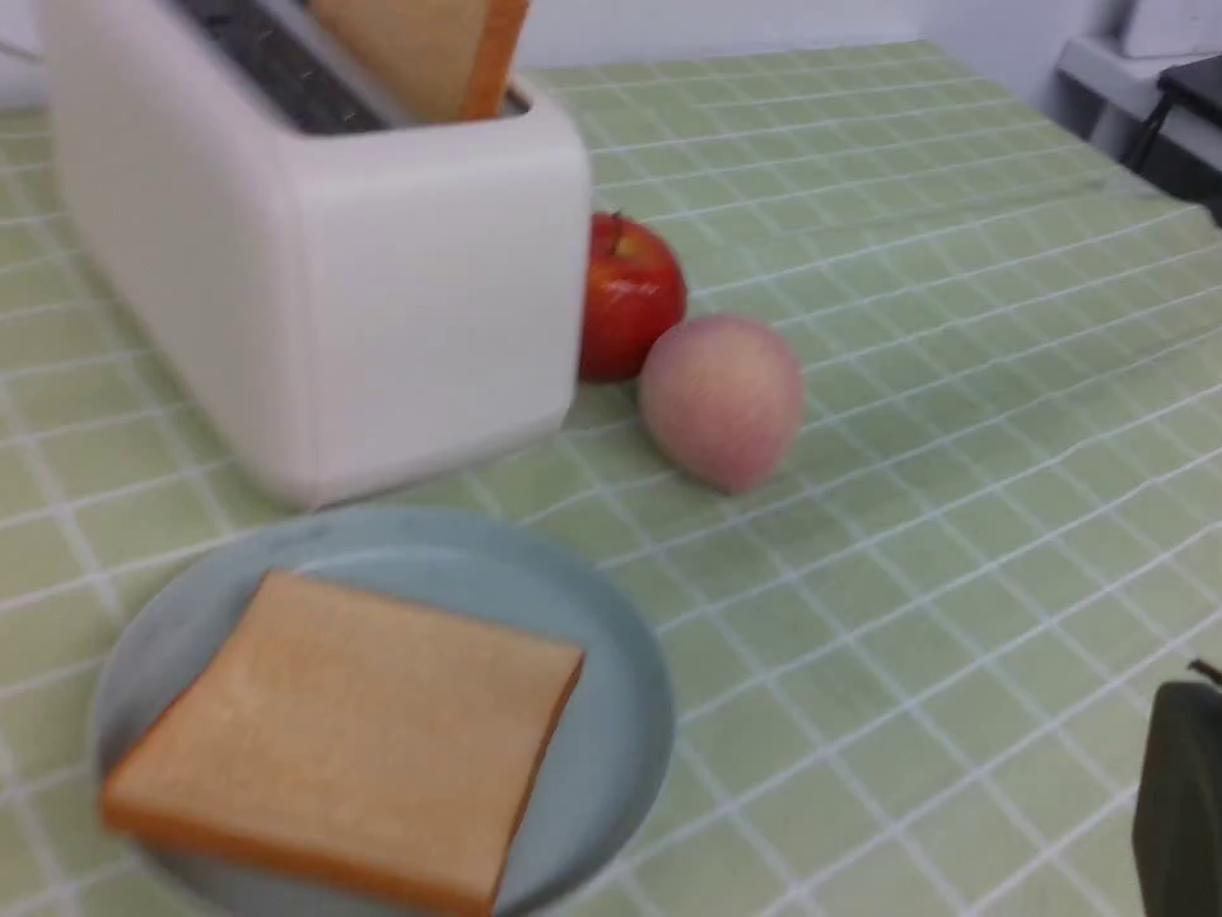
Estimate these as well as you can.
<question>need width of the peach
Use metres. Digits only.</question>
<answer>0.075</answer>
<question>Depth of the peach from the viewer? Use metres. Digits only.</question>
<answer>0.496</answer>
